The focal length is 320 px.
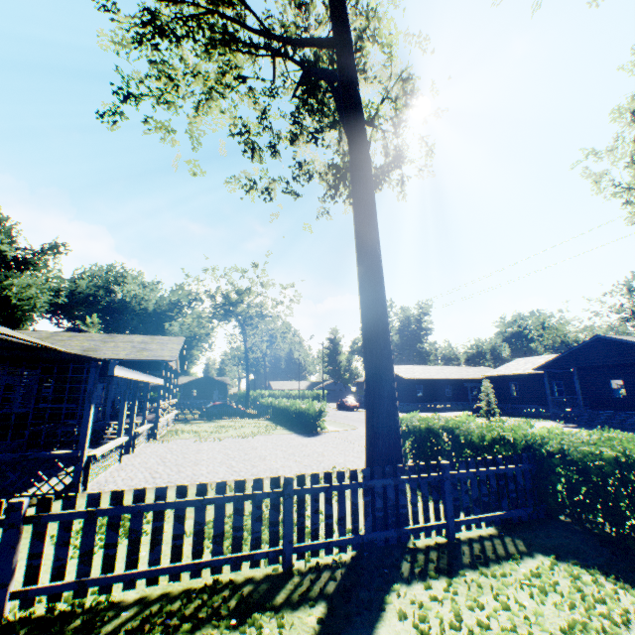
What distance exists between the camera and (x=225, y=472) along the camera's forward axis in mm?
10609

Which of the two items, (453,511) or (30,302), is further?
(30,302)

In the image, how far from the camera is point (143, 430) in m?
15.2

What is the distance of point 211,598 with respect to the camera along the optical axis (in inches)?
162

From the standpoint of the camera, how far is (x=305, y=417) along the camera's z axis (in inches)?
866

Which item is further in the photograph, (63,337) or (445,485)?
(63,337)

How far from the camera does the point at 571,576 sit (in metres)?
4.55

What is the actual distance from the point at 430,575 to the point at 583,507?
3319mm

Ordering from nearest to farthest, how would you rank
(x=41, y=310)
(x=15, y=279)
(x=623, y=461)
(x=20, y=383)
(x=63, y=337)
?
(x=623, y=461), (x=20, y=383), (x=63, y=337), (x=15, y=279), (x=41, y=310)

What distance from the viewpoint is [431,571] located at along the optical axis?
4551 mm

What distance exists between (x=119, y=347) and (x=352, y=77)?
19.4m

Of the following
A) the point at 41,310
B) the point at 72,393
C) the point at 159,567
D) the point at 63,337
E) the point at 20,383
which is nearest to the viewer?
the point at 159,567

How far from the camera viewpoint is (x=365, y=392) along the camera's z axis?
660cm

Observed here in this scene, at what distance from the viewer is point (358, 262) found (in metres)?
7.04

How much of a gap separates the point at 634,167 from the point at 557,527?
74.6 ft

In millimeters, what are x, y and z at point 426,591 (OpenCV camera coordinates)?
(1448, 3655, 4230)

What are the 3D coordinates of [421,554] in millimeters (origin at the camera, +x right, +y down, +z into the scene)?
(1703, 3887, 5215)

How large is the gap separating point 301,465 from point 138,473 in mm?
5448

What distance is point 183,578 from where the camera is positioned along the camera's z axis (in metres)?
4.56

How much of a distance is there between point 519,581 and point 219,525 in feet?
14.1

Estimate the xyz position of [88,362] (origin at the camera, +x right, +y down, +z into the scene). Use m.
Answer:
(-6.83, 1.35, 9.48)

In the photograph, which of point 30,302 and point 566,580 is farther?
point 30,302

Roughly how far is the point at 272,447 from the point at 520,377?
32.4m
